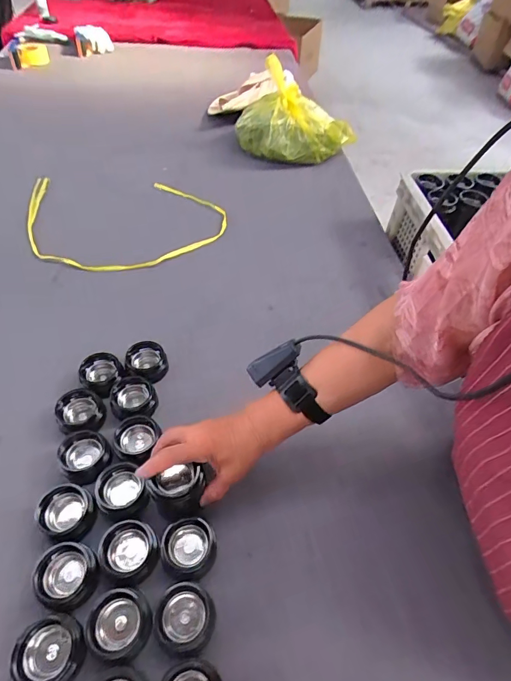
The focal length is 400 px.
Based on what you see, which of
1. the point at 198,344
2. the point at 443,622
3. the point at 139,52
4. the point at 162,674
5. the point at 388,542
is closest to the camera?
the point at 162,674

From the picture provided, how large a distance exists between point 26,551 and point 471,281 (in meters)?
0.575

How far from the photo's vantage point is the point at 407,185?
0.873m

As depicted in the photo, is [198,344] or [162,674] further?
[198,344]

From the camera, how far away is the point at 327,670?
44.8 centimetres

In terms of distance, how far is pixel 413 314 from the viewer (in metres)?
0.386

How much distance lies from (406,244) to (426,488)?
1.799 ft

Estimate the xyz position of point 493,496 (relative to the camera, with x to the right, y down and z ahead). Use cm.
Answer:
(16.3, 10.7, 27.5)

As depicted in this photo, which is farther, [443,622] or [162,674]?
[443,622]

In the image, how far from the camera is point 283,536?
534mm

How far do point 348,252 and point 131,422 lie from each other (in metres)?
0.617

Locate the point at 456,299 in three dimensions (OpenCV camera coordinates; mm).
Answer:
(159, -33, 320)

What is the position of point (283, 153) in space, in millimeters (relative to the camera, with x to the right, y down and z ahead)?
(75, -507, 1088)

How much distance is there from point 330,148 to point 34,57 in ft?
4.119

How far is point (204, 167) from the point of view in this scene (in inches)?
45.08

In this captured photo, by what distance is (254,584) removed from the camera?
0.492 metres

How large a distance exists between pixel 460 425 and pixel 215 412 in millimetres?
463

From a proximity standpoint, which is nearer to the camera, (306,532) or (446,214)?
(306,532)

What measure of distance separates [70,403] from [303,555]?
1.315ft

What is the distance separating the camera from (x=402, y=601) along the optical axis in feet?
1.670

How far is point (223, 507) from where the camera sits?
52.6cm

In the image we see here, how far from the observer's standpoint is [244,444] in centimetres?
48.1

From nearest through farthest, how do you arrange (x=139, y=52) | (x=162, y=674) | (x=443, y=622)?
(x=162, y=674), (x=443, y=622), (x=139, y=52)
